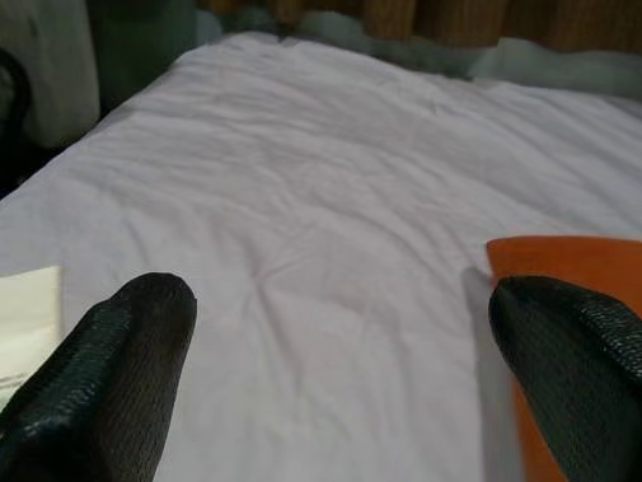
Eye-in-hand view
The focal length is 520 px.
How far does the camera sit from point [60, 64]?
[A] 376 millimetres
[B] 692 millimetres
B
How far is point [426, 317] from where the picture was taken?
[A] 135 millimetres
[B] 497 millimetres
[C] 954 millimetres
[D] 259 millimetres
B
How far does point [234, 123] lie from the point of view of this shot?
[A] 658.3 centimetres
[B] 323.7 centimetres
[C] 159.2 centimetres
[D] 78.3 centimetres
D
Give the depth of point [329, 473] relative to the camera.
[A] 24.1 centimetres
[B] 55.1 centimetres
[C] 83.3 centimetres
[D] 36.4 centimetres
D
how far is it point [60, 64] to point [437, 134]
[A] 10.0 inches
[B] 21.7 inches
B
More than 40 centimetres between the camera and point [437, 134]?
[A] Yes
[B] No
A
